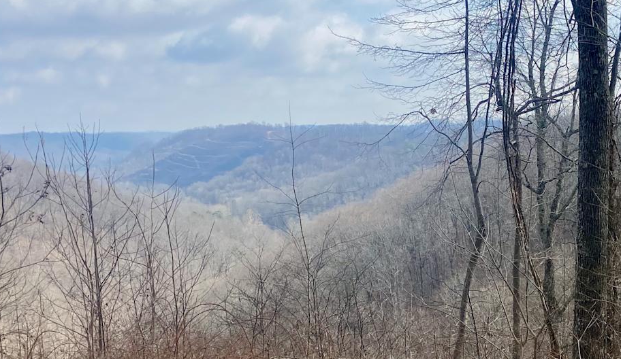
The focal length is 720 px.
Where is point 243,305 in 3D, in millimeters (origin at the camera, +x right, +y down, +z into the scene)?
(-861, 1659, 9500)

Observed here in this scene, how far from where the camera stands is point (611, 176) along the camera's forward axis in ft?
22.5

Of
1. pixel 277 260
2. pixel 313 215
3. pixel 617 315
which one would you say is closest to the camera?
pixel 617 315

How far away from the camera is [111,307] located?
24.0 ft

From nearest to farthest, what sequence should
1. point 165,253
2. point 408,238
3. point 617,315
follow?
point 617,315 < point 165,253 < point 408,238

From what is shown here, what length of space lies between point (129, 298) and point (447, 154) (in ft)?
16.8

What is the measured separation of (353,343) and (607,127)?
3.72m

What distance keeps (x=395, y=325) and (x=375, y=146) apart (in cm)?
249

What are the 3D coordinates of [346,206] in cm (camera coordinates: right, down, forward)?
(337, 247, 6503)

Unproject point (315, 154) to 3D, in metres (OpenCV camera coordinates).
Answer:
(0.61, -2.34, 70.39)

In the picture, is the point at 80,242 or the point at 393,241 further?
the point at 393,241

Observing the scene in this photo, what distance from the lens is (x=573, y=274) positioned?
796 cm

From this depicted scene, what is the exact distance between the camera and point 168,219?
7.45m

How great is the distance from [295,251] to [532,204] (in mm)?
4979

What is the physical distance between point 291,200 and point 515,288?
3.18m

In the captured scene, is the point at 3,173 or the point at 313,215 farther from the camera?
the point at 313,215

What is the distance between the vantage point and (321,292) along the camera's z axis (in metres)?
10.1

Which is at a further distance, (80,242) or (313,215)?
(313,215)

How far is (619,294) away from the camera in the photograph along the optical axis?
6.44 m

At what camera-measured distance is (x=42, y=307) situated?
7.60 m

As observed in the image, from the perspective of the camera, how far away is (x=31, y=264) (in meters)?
7.35

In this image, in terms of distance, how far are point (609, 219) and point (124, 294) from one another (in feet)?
15.9

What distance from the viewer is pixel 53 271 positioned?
25.8 feet
